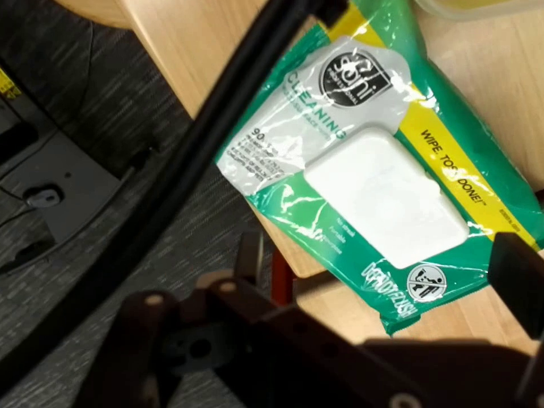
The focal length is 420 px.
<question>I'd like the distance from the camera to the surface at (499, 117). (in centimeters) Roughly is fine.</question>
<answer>28cm</answer>
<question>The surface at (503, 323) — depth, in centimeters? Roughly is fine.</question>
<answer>38cm</answer>
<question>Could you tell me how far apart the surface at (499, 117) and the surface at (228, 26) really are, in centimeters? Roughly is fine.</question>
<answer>19cm</answer>
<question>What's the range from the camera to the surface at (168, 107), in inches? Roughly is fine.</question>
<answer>51in</answer>
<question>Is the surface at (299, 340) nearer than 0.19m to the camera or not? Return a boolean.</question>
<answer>true</answer>
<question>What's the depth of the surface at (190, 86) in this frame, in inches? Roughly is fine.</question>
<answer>12in</answer>
